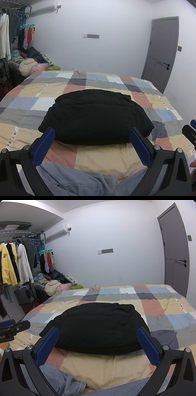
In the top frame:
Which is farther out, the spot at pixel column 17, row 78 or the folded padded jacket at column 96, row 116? The spot at pixel column 17, row 78 lies farther out.
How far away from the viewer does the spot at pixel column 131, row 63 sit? Somewhere near 213.3 centimetres.
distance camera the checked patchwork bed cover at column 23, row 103 Approximately 54.9 centimetres.
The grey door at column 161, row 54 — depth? It's roughly 146.9 centimetres from the lens.
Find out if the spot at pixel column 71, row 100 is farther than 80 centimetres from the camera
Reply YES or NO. NO
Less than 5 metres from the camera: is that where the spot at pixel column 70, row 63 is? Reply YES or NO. YES
